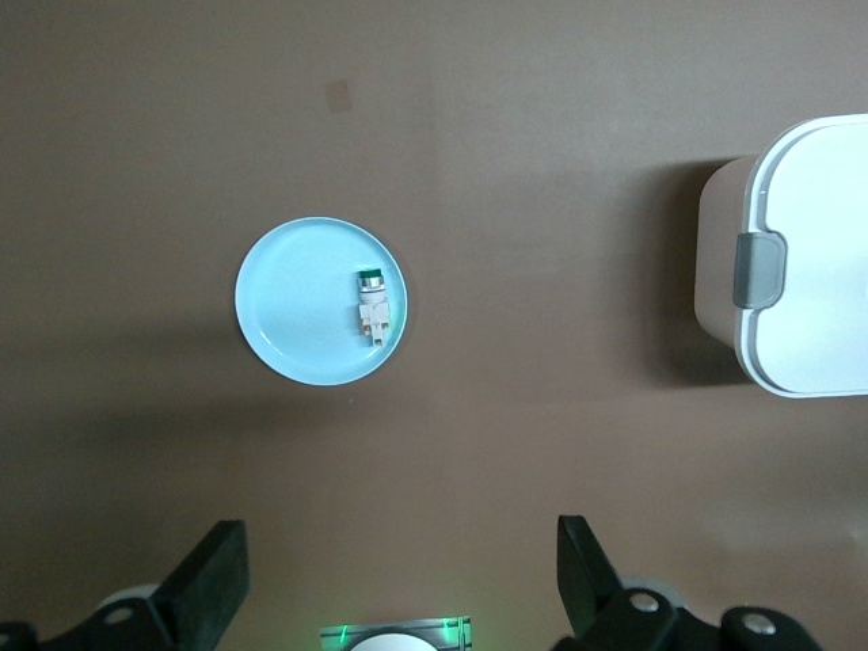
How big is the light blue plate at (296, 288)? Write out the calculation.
True span: about 18.6 cm
Edge pixels: (236, 301), (407, 301)
Span in pixels = 407 - 236 = 171 px
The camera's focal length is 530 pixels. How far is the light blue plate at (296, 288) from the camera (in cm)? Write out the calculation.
Depth = focal length * true span / span in pixels = 530 * 18.6 / 171 = 57.6 cm
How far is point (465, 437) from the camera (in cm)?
62.6
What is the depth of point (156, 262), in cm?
56.7
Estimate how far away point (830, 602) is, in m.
0.69
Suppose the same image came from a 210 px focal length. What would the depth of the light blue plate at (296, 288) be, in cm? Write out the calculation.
Depth = focal length * true span / span in pixels = 210 * 18.6 / 171 = 22.8 cm
